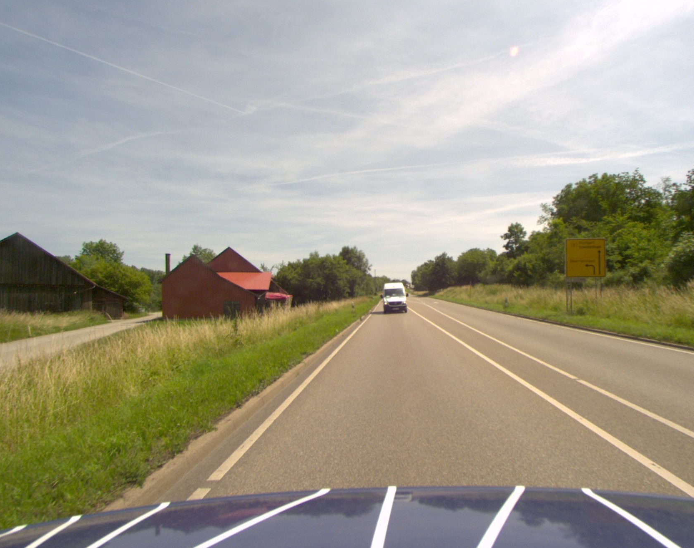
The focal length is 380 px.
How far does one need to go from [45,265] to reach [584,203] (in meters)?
77.3

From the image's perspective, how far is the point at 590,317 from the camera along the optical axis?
16.7 metres

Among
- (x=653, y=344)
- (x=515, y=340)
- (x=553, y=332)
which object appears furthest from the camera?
(x=553, y=332)

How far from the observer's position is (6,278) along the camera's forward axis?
4120cm

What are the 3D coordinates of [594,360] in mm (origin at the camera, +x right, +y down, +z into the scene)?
(5835, 2014, 8092)

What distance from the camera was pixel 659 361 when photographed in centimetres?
756

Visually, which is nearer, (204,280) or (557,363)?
(557,363)

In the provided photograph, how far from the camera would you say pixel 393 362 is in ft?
29.6

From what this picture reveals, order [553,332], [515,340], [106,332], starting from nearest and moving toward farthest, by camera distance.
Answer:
[515,340] < [553,332] < [106,332]

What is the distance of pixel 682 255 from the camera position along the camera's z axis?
876 inches

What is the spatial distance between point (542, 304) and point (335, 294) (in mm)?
35692

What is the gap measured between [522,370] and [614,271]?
114 ft

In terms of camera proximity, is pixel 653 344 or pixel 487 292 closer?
pixel 653 344

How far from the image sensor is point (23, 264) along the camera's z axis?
41868 millimetres

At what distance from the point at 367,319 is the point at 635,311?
16002 mm

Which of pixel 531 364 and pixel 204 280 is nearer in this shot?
pixel 531 364

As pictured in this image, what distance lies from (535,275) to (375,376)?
46063 millimetres

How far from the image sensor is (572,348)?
32.4 ft

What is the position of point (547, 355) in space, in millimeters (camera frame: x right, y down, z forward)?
(5153, 2070, 8954)

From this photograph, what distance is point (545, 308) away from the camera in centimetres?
2248

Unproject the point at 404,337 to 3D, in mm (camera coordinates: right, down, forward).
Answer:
(2263, 2426, 14160)

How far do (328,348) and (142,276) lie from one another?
54.3m

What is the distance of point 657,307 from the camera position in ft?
43.3
